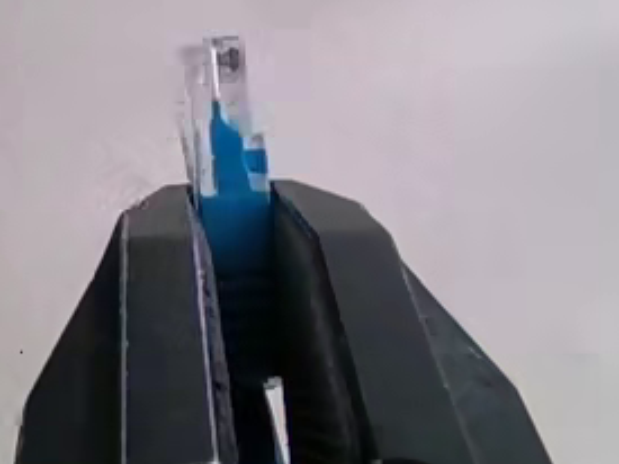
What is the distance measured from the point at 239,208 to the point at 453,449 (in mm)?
35

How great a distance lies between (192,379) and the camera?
65mm

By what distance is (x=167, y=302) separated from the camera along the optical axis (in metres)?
0.071

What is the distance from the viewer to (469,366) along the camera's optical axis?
0.072 m

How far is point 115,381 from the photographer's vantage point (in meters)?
0.065

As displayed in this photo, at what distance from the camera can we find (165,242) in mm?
80

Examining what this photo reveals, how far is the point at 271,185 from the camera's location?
0.094 meters

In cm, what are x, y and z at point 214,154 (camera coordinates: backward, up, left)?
(-9.4, 0.8, 1.0)

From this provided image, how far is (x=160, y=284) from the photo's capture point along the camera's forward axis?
0.073 metres

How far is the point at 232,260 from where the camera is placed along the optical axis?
89 millimetres

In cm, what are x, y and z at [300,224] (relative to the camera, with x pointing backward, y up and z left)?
(-8.4, 0.1, 0.1)

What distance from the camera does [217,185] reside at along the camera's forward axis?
91 millimetres

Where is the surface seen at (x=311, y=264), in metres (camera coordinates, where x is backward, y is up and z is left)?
(-0.079, -0.003, 0.000)
